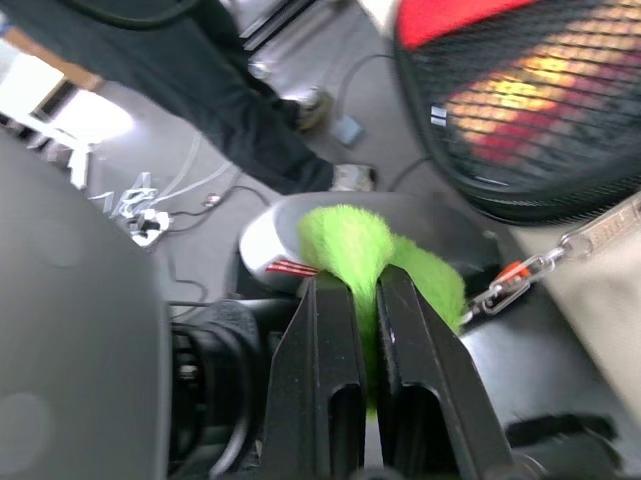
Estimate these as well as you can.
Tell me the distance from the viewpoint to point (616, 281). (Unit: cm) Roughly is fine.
13 cm
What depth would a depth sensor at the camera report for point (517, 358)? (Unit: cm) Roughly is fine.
73 cm
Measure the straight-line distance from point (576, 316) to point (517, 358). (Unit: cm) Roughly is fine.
68 cm
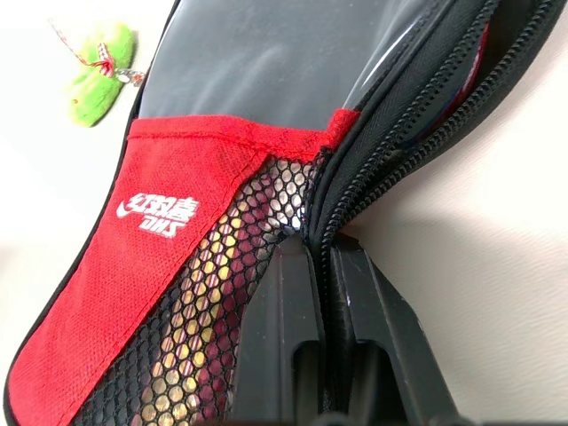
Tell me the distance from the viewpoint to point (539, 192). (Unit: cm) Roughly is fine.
8 cm
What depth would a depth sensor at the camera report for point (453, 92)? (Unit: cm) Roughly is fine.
8 cm
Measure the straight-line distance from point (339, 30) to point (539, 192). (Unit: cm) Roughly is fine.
7 cm
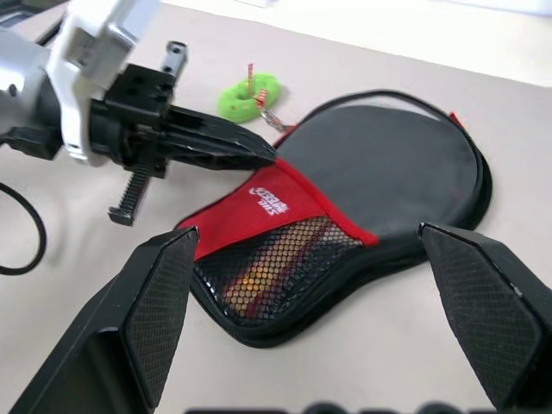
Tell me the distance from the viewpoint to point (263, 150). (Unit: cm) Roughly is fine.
24 cm
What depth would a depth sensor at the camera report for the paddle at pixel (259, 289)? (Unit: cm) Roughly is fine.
23 cm
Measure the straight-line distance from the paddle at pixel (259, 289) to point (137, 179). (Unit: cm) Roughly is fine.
11 cm
